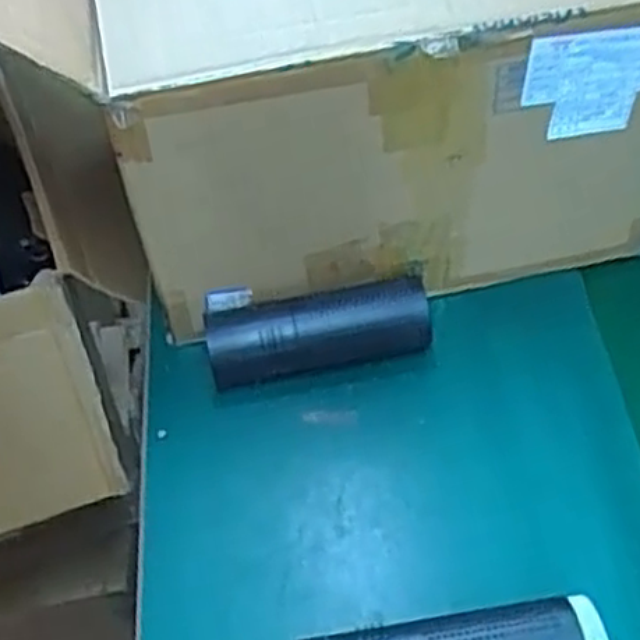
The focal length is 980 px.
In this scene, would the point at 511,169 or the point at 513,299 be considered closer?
the point at 511,169

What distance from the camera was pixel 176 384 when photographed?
735 mm

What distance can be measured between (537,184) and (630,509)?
229 mm

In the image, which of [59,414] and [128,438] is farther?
[128,438]

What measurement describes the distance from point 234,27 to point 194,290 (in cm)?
24.7

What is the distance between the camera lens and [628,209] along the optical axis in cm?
73.2

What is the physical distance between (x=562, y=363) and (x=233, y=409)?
0.24 meters

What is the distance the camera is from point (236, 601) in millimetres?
627

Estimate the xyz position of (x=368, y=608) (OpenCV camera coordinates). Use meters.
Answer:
(0.031, 0.182, 0.620)

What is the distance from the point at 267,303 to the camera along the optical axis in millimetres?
729

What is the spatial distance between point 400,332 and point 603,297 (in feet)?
0.54

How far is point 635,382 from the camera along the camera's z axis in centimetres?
70.5

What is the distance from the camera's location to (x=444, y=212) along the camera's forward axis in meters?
0.70

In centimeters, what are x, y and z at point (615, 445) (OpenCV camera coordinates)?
(19.8, 8.4, 66.0)

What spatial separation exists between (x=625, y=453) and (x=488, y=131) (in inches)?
9.13

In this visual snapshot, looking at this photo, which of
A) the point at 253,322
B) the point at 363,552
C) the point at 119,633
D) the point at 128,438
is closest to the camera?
the point at 363,552

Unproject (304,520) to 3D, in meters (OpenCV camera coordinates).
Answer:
(-0.010, 0.135, 0.656)

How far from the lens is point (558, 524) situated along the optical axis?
0.63 m

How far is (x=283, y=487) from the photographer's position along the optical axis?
0.67 metres

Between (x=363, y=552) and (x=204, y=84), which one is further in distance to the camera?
(x=363, y=552)

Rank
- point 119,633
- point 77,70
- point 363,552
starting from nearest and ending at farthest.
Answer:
point 77,70, point 363,552, point 119,633

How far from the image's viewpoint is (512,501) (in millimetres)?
650

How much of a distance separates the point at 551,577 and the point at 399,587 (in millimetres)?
95
